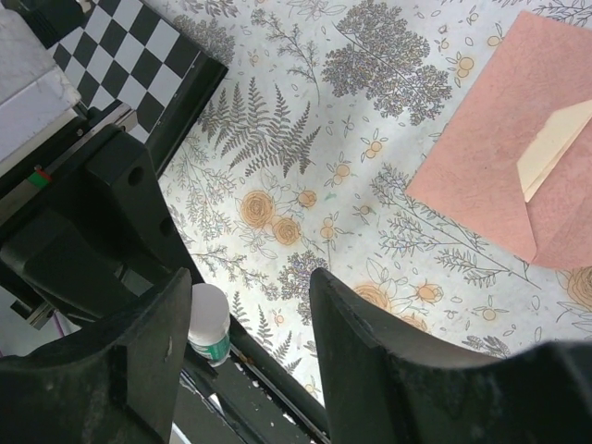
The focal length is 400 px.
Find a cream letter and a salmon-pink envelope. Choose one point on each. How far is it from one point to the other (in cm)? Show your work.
Cream letter: pixel (561, 139), depth ≈ 29.6 cm
Salmon-pink envelope: pixel (495, 177), depth ≈ 31.6 cm
Gap in the image plane ≈ 4.6 cm
Depth gap = 31.6 - 29.6 = 2.0 cm
Straight-line distance = sqrt(gap in the image plane^2 + depth gap^2) = sqrt(4.6^2 + 2.0^2) = 5.0 cm
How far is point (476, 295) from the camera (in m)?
0.33
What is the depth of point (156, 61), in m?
0.44
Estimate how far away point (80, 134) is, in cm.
14.6
